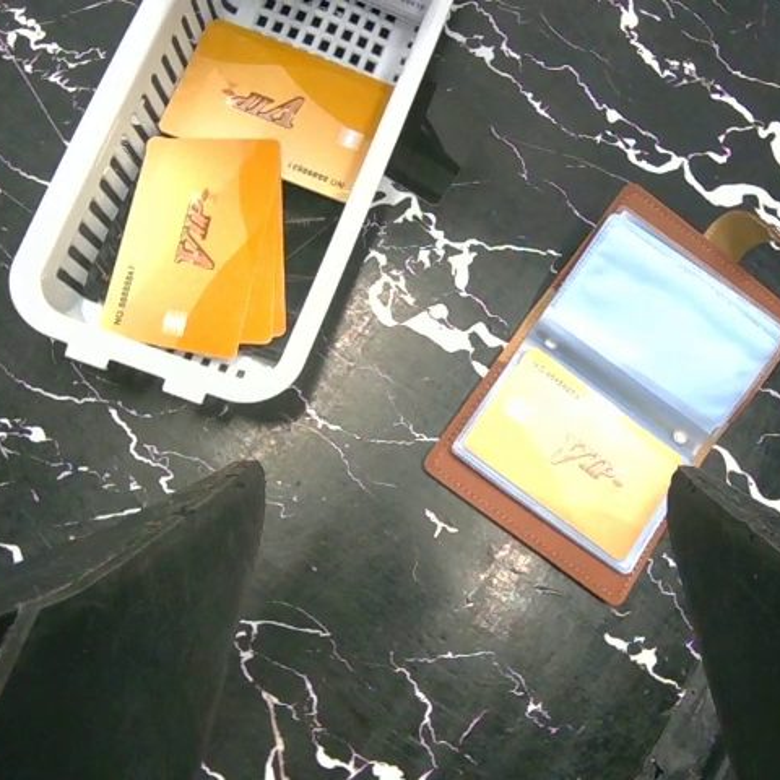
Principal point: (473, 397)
What is the position of the orange-gold card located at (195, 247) expressed in the camera frame? Axes: x right, y down, z forward. Answer in millimetres.
(-113, -60, 284)
